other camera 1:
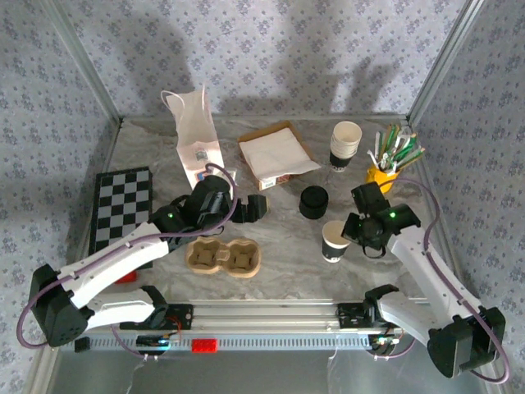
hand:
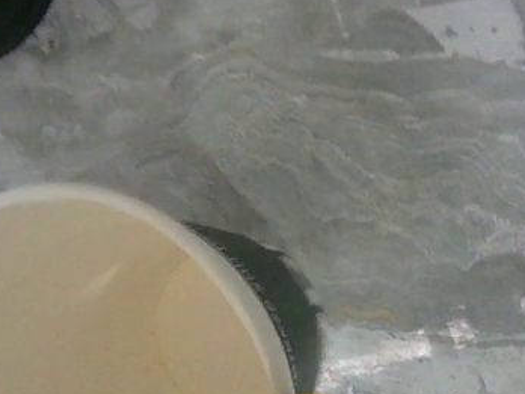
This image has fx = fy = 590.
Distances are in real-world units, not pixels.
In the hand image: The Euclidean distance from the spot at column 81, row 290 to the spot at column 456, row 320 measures 12.3 cm.
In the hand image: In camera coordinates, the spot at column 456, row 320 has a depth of 19.8 cm.
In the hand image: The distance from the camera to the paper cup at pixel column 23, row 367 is 14.1 cm.
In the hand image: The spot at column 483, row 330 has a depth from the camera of 19.6 cm.
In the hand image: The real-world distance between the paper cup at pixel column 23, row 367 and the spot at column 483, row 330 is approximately 14.3 cm.
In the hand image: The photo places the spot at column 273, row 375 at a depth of 9.1 cm.
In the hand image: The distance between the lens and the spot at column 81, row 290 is 15.1 cm.
